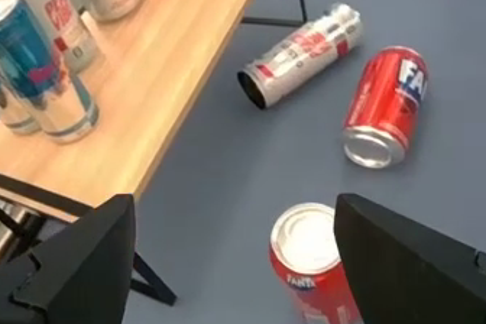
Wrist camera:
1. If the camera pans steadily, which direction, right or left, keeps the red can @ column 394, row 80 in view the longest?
right
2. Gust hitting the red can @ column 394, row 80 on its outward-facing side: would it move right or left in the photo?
left
